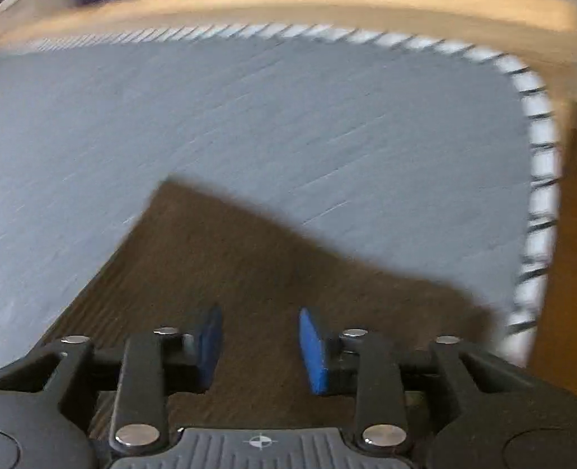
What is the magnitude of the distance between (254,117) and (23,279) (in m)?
0.272

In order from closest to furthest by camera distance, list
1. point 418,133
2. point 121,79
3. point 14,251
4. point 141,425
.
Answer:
point 141,425 → point 418,133 → point 14,251 → point 121,79

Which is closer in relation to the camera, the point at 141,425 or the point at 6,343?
the point at 141,425

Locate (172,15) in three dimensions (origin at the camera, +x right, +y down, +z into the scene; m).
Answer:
(-0.167, -0.318, 0.535)

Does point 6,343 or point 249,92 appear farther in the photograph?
point 249,92

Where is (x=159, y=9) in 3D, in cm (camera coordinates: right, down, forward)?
(-19.4, -34.5, 55.5)

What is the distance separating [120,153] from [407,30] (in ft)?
1.059

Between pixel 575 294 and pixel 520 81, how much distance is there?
49.7 cm

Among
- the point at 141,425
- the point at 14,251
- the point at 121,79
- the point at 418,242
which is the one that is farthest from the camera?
the point at 121,79

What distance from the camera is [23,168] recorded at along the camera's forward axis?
0.482 metres

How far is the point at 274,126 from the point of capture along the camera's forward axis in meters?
0.363

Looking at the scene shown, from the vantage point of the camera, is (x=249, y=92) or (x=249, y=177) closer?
(x=249, y=177)

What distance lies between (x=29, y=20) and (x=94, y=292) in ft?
4.403

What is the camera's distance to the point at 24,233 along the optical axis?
0.387 m

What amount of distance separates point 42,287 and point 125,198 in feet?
0.373

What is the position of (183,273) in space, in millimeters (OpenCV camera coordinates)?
(-66, 25, 261)

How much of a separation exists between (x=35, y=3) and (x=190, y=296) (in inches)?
55.53

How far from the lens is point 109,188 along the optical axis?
1.255 feet

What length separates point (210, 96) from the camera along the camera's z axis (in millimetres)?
428

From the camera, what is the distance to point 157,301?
0.255 metres

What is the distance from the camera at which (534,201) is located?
0.240 m

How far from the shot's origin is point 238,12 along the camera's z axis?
0.469m

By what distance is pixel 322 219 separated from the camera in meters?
0.285
